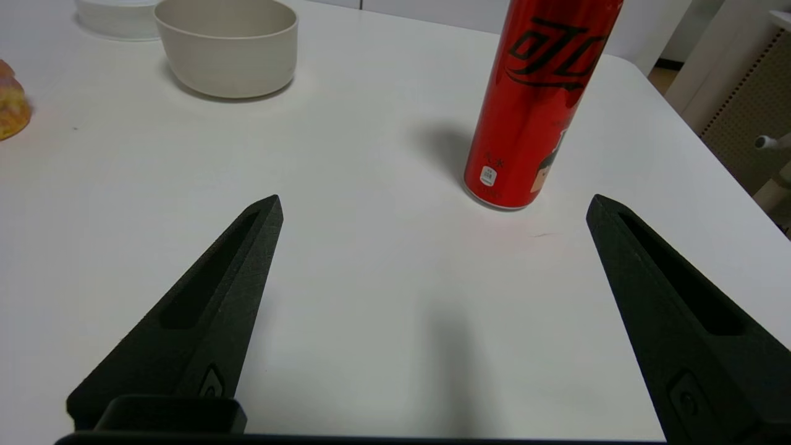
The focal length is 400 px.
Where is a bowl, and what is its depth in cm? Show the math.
Pixel: (232, 42)
Opposite edges: (164, 49), (296, 49)
Span in the image = 296 − 164 = 132 px
Physical span ≈ 10.0 cm
Distance from the camera = focal length × physical span ÷ span in the image = 400 × 10.0 ÷ 132 = 30.3 cm
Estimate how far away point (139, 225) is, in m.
0.225
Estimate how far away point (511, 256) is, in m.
0.252
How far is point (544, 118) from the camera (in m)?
0.233
